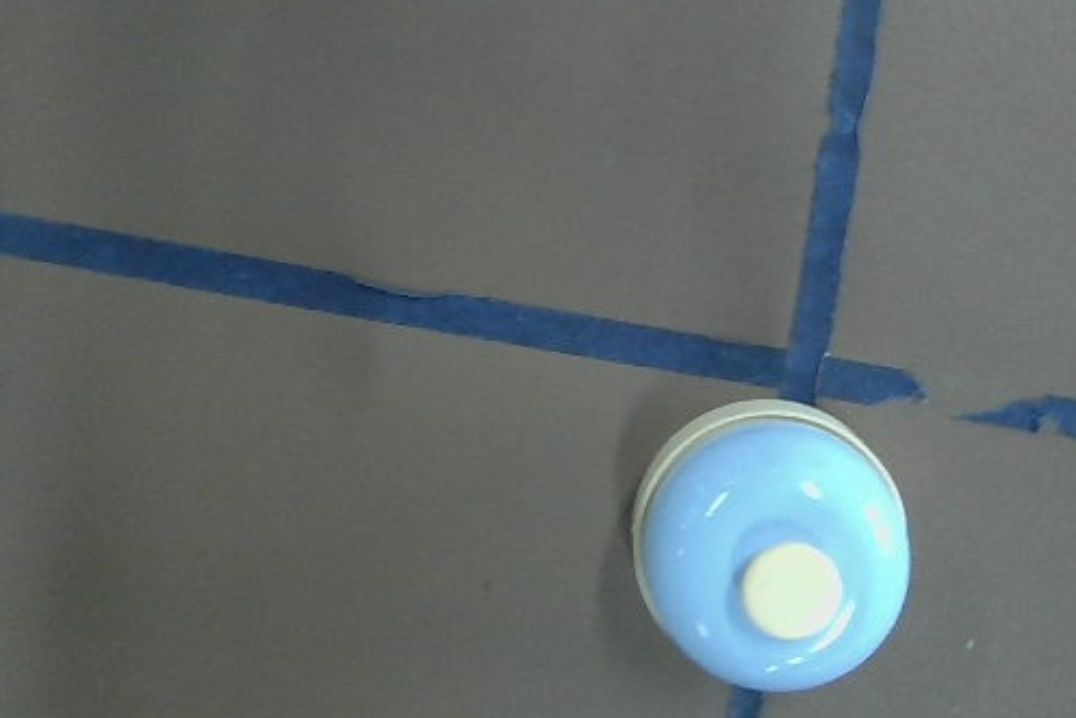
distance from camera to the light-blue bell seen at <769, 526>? 20.6 cm
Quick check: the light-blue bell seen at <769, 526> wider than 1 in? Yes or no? yes
